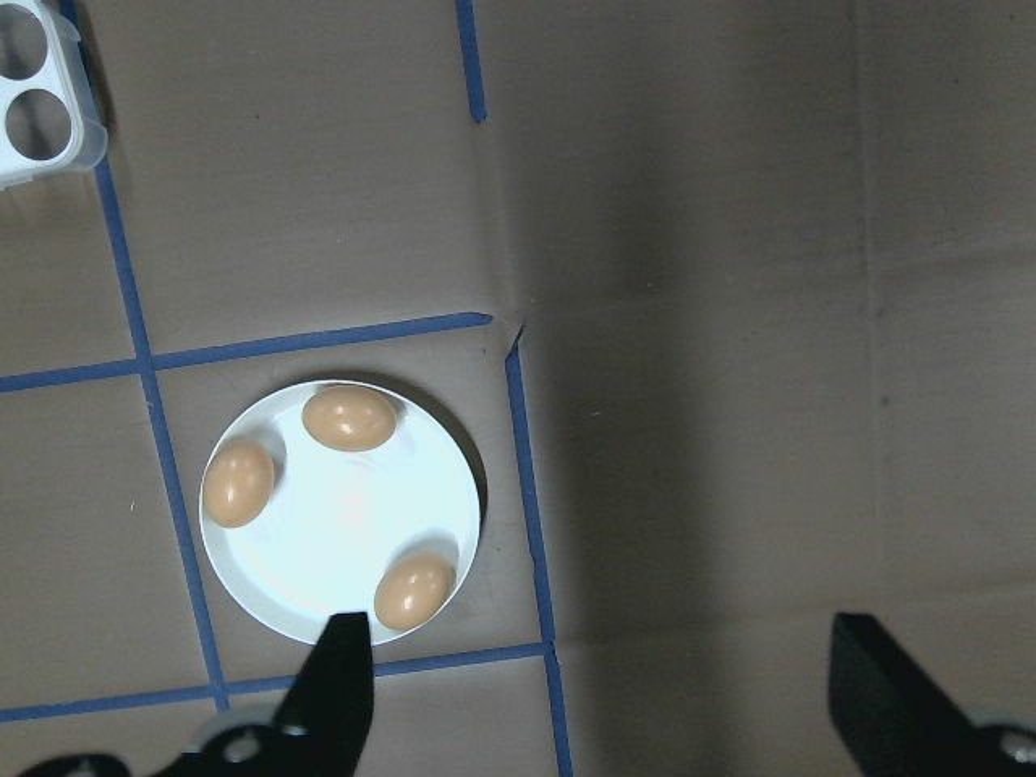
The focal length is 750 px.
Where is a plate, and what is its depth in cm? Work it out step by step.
Position in the image: (334, 525)
Edges: (199, 511), (481, 511)
Size in pixels = 481 - 199 = 282 px
Actual size ≈ 18.2 cm
Distance from the camera = focal length * actual size / size in pixels = 750 * 18.2 / 282 = 48.4 cm
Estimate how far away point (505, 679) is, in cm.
53.1
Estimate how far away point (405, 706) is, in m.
0.535
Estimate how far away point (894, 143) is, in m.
0.464
